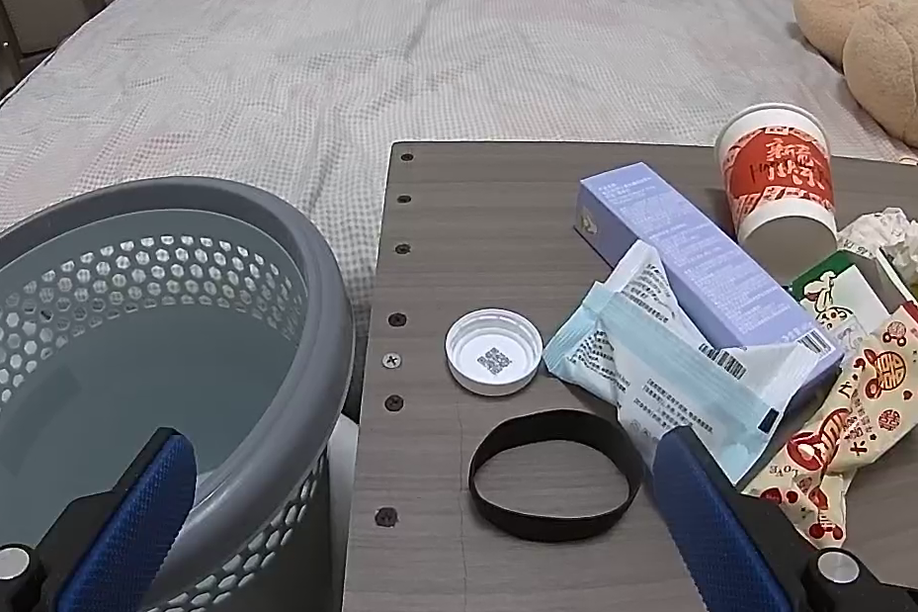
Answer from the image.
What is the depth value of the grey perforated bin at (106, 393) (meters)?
0.385
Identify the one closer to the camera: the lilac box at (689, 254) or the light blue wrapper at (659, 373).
light blue wrapper
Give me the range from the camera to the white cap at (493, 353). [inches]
10.2
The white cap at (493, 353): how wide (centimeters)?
4.2
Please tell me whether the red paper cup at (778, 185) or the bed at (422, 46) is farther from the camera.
bed
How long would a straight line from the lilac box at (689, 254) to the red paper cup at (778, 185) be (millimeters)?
63
